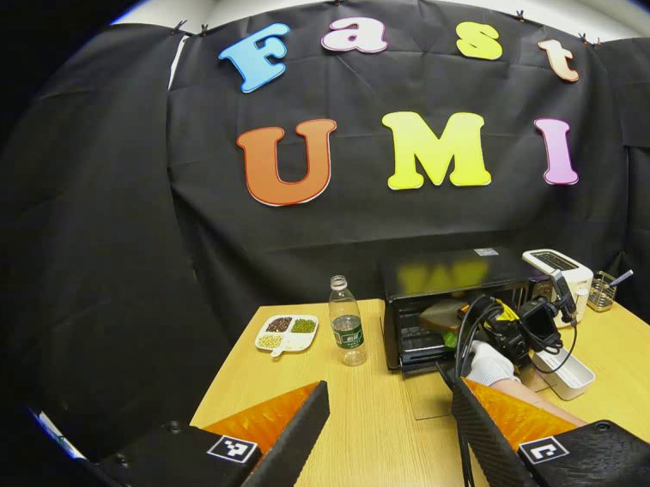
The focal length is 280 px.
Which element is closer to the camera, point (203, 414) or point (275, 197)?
point (203, 414)

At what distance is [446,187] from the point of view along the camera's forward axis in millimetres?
767

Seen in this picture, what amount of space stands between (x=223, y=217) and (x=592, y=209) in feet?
4.271

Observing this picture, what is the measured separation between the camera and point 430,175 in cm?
76.9

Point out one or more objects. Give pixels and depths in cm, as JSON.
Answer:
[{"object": "wooden table", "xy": [382, 468], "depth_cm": 25.5}]

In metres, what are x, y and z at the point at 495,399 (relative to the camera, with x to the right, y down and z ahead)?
(0.076, 0.085, 0.090)

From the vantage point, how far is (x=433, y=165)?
762 millimetres

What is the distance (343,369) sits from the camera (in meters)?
0.503

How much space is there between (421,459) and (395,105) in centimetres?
97.2

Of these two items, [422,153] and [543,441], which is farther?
[422,153]

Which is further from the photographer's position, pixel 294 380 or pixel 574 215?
pixel 574 215

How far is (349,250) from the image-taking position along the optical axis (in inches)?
32.88

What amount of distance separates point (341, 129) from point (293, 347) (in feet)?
2.260

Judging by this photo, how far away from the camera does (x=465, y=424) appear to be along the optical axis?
92 millimetres

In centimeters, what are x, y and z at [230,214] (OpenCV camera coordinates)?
(-30.5, -10.7, 83.8)

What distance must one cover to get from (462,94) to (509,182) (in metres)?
0.375

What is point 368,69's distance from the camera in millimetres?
706

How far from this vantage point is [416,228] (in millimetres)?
794
